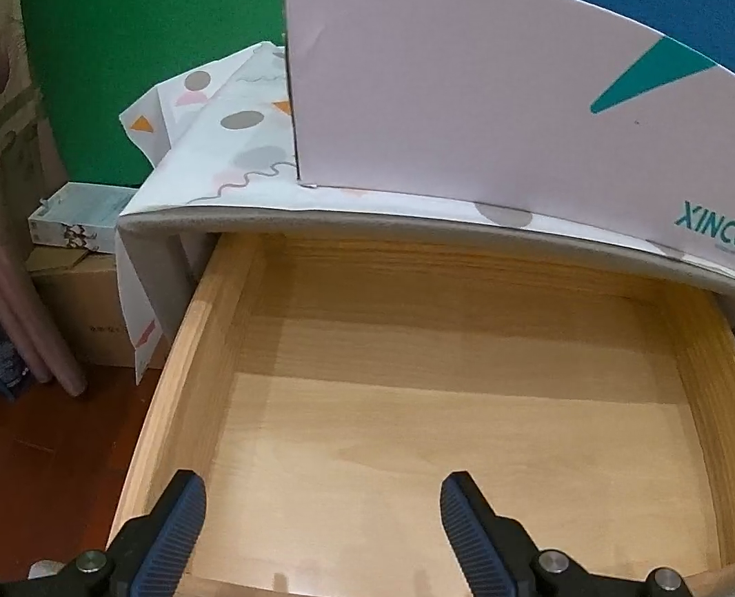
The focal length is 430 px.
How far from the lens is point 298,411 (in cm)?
27.7

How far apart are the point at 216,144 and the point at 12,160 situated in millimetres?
427

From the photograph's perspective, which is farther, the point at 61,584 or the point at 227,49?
the point at 227,49

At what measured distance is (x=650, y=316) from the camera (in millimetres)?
364

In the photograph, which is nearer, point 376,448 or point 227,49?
point 376,448

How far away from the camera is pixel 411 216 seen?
0.202 meters

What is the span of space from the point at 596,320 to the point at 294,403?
0.913 feet

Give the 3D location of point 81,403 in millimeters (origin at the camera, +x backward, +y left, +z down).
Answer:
(-600, 496, 169)

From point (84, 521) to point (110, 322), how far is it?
0.315 metres

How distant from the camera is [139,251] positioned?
222mm

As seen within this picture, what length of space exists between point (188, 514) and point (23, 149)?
0.635m

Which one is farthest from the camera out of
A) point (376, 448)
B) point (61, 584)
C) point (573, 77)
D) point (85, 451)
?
point (85, 451)

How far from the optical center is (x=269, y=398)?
28.2 cm

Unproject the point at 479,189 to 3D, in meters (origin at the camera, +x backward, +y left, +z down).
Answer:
(-0.207, -0.057, -0.056)

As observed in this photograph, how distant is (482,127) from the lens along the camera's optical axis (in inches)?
7.25

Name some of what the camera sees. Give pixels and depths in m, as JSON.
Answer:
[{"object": "patterned cloth", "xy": [232, 147], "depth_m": 0.249}]

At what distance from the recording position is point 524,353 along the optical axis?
32.3 cm

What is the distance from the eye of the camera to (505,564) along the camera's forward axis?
69 mm
